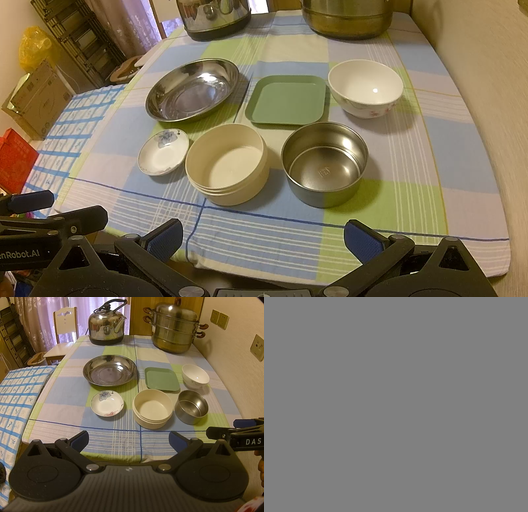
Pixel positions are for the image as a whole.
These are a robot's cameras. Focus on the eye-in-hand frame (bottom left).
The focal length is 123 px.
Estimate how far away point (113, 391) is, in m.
0.40
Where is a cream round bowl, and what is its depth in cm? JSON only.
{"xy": [152, 408], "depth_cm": 38.6}
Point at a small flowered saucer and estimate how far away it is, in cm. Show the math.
Location: (107, 403)
Opposite edges: (90, 403), (124, 403)
Size in pixels = 124 - 90 = 34 px
Physical size ≈ 10.5 cm
Distance = focal length × physical size / size in pixels = 123 × 10.5 / 34 = 38.0 cm
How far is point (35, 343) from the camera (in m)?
1.50
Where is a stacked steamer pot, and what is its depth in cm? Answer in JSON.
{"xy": [176, 328], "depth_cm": 51.5}
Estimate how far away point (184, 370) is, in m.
0.45
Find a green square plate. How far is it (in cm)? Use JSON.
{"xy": [162, 379], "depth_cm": 47.6}
